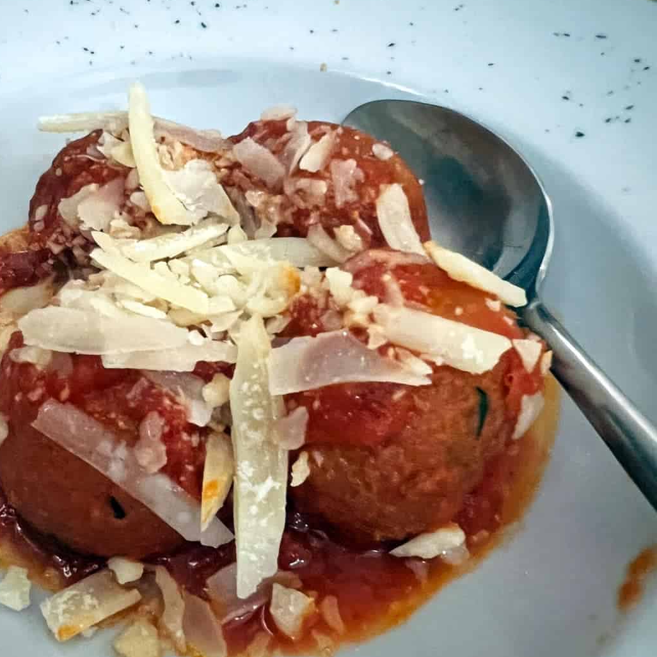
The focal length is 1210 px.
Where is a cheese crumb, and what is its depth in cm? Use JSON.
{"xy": [432, 543], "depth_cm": 20.9}
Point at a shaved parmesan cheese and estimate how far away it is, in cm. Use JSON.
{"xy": [257, 461], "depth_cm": 19.4}
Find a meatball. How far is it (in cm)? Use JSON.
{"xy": [409, 425], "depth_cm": 18.9}
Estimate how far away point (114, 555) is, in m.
0.211
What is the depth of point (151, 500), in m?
0.197
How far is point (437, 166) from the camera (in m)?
0.257
